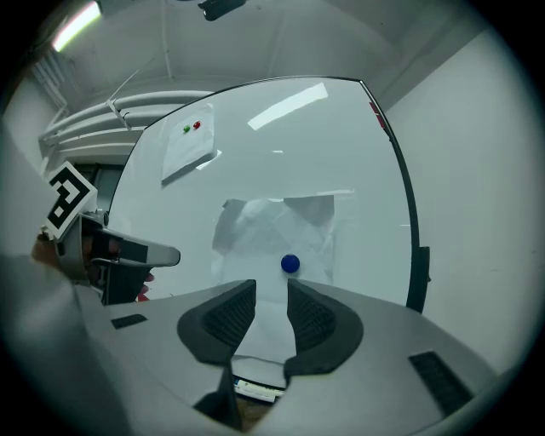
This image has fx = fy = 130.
Question: From where this photo was taken, how far away is the sheet at (264, 225), in millimeters? Number only.
Answer: 221

Question: is the point at (341, 198) more distant from the lens than the point at (187, 187)
(yes/no)
Answer: no

Question: between the point at (368, 230) and the point at (270, 176) which is further from camera
Answer: point at (270, 176)

